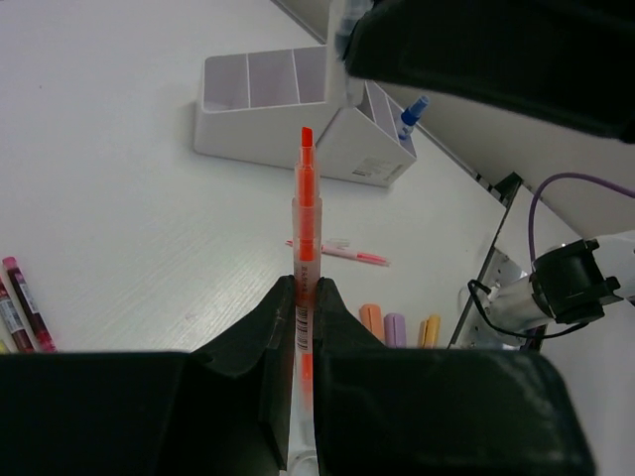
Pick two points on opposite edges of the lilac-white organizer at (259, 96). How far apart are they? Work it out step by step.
Physical size ≈ 25.1 cm
Edges: (200, 88), (393, 124)
Size in the image = √((393 − 200)² + (124 − 88)²) = 196 px
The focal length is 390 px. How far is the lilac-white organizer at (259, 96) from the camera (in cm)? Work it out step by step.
Depth = focal length × physical size / size in the image = 390 × 25.1 / 196 = 49.9 cm
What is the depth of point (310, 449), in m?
0.367
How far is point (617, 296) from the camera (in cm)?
39.6
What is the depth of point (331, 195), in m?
0.531
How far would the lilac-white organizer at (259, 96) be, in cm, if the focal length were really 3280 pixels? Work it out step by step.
Depth = focal length × physical size / size in the image = 3280 × 25.1 / 196 = 420.0 cm
